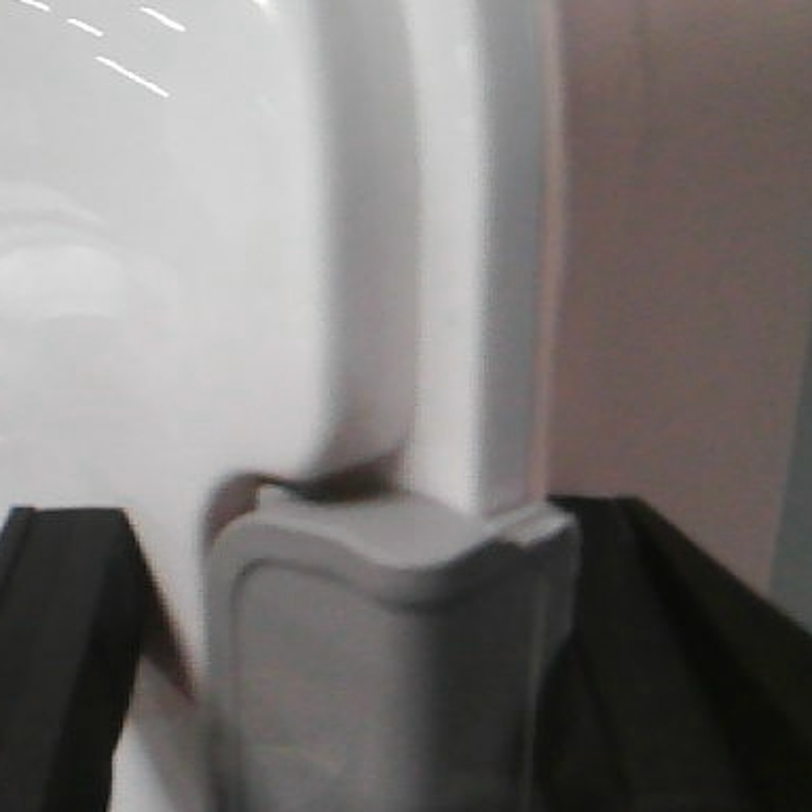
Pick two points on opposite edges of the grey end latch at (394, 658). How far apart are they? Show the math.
True span ≈ 3.4 cm
Edge pixels: (210, 658), (550, 658)
Span in the image = 550 − 210 = 340 px
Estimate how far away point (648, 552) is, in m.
0.10
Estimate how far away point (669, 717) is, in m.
0.08
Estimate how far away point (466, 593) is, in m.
0.09
